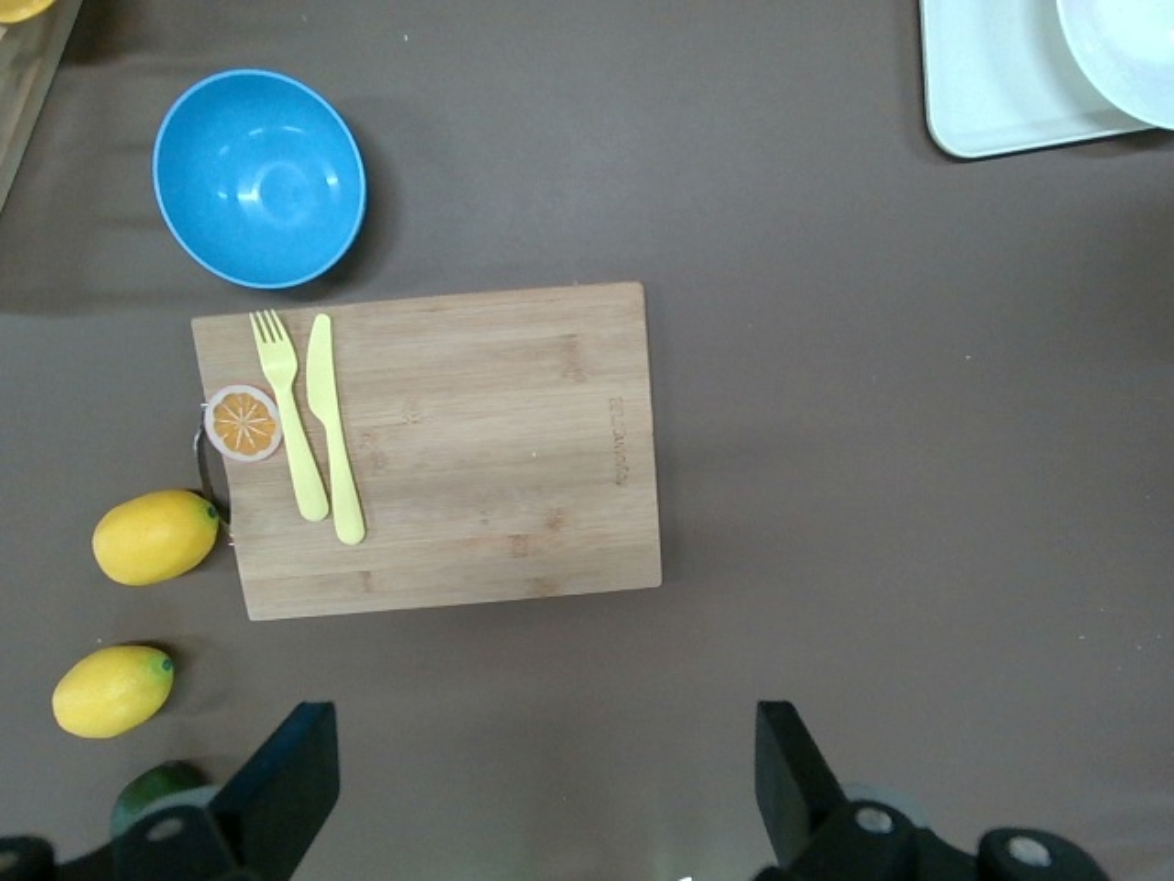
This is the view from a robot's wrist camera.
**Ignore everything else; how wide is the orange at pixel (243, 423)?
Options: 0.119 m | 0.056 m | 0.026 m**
0.056 m

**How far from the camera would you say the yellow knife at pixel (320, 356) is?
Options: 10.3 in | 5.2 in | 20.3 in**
20.3 in

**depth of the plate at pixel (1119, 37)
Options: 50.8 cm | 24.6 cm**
50.8 cm

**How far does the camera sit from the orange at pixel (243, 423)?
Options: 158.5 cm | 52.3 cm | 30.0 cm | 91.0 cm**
52.3 cm

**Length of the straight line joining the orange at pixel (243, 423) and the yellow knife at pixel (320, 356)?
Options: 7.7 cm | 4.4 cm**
7.7 cm

